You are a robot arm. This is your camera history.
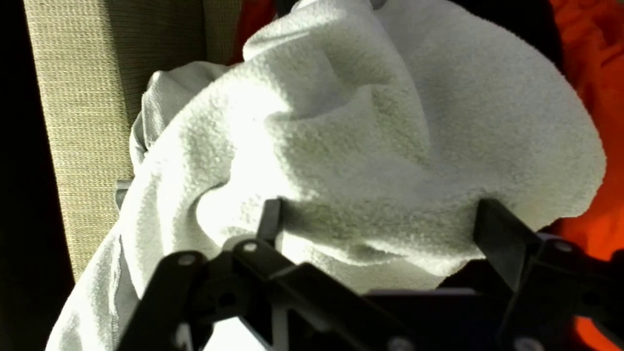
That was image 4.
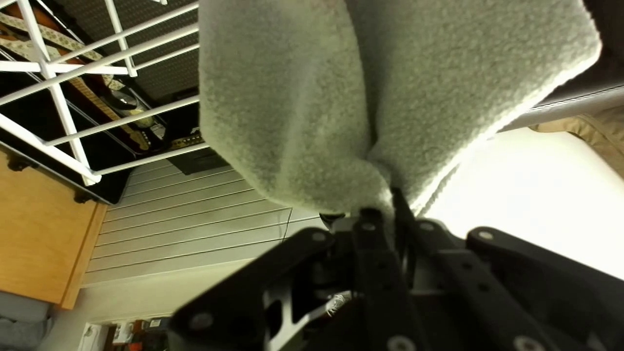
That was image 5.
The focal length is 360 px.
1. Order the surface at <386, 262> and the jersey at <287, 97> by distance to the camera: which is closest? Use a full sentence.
Looking at the surface at <386, 262> and the jersey at <287, 97>, what sits nearer the lens is the surface at <386, 262>.
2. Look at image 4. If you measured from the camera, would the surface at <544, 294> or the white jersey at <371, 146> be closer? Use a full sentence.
The nearer to the camera, of the surface at <544, 294> and the white jersey at <371, 146>, is the surface at <544, 294>.
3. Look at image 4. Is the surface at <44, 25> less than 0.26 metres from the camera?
No
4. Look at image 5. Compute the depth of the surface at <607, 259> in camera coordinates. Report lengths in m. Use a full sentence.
The photo places the surface at <607, 259> at a depth of 1.149 metres.
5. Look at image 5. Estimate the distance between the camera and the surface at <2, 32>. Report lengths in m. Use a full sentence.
Measured from the camera, the surface at <2, 32> is 1.538 metres away.
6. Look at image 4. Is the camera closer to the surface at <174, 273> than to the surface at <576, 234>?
Yes
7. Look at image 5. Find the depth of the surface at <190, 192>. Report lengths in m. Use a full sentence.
Relative to the camera, the surface at <190, 192> sits at a depth of 1.878 metres.
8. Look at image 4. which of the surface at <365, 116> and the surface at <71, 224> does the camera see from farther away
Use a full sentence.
Of the surface at <365, 116> and the surface at <71, 224>, the more remote from the camera is the surface at <71, 224>.
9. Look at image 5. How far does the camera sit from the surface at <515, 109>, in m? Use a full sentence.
Seen from the camera, the surface at <515, 109> lies at a depth of 0.135 metres.
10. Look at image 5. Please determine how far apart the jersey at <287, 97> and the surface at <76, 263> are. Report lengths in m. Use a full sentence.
The direct distance between the jersey at <287, 97> and the surface at <76, 263> works out to 2.170 metres.
